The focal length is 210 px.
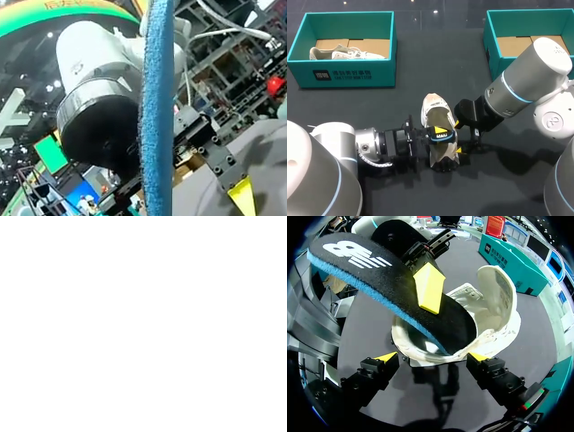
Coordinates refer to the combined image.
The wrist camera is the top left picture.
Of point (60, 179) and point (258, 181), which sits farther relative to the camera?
point (60, 179)

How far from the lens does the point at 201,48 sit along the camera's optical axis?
97.32 inches

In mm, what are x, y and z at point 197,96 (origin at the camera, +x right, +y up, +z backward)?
(622, 145, -2332)

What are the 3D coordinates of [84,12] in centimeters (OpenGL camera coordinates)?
(-146.5, 233.4, -442.5)

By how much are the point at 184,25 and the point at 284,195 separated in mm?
568

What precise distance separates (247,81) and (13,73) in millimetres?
5671

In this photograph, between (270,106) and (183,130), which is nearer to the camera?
(183,130)

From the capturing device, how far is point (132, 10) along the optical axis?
222.28 inches

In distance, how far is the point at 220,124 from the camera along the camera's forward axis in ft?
7.485

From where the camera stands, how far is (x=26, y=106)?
6298 millimetres

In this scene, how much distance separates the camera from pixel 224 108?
223.2cm

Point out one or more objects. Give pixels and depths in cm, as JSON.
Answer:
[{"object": "insole", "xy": [158, 108], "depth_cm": 6.9}]

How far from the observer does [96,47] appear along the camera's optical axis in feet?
0.830

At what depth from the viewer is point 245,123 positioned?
2.130 m

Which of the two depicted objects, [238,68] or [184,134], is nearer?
[184,134]

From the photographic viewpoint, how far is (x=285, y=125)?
0.489m

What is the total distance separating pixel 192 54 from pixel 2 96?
18.403ft

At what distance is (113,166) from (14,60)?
577.2 cm
